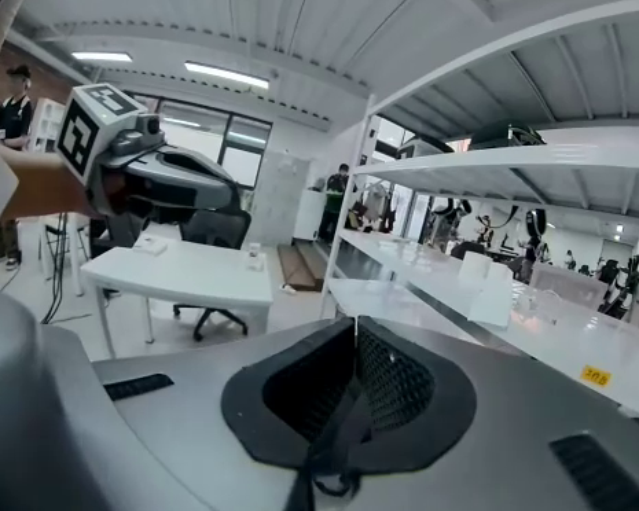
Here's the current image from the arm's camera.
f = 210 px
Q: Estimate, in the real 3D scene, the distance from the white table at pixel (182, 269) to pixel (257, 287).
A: roughly 0.36m
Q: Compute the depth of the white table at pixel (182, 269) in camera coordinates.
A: roughly 0.91m
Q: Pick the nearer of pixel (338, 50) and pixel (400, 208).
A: pixel (338, 50)
